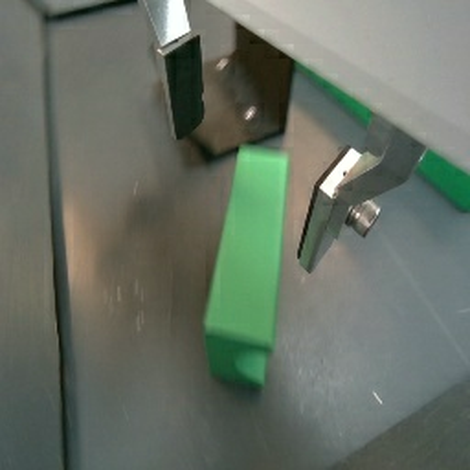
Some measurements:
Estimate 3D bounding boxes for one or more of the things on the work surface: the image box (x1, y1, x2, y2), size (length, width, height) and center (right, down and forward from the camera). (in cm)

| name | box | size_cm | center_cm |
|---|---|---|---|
| green rectangular block | [204, 147, 288, 386] | [10.3, 3.4, 5.9] | [1.1, 1.5, 18.9] |

